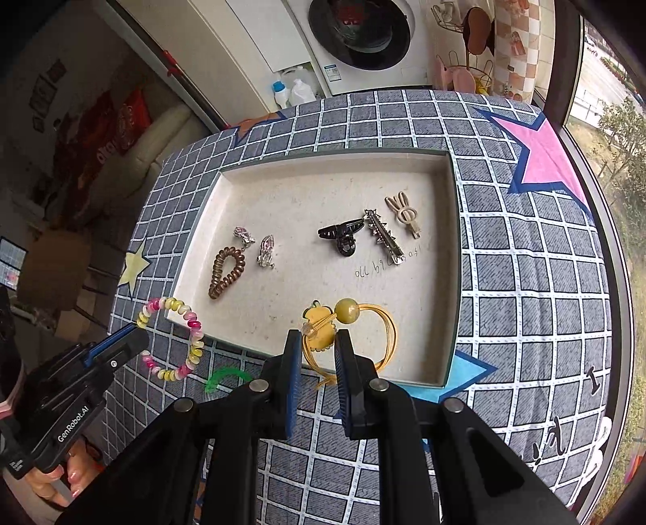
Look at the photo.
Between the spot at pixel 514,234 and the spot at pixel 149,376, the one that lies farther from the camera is the spot at pixel 149,376.
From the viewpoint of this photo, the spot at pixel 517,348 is 6.0 inches away.
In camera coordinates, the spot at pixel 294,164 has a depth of 10.8 inches.
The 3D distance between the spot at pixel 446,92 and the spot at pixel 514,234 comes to 9.8 inches.
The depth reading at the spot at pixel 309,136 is 12.4 inches.
